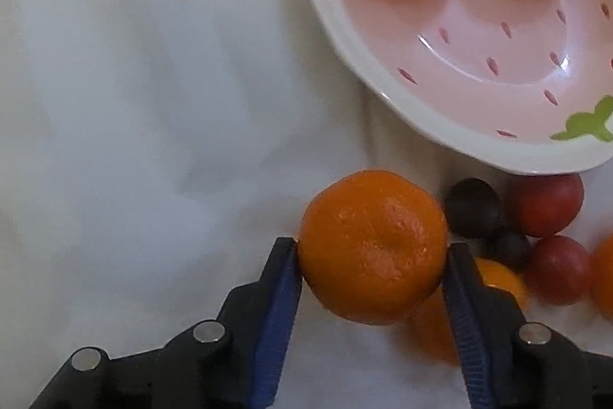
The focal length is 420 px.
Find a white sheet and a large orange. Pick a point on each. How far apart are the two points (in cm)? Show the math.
White sheet: at (125, 140), depth ~ 13.1 cm
Large orange: at (373, 236), depth ~ 10.5 cm
Offset across the image ~ 9.0 cm
Depth offset = 13.1 - 10.5 = 2.6 cm
Distance = sqrt(offset across the image**2 + depth offset**2) = sqrt(9.0**2 + 2.6**2) = 9.4 cm
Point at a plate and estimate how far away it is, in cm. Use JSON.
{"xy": [522, 77], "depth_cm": 19.6}
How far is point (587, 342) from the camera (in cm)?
16.8
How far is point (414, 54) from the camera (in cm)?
18.1
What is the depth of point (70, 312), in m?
0.110
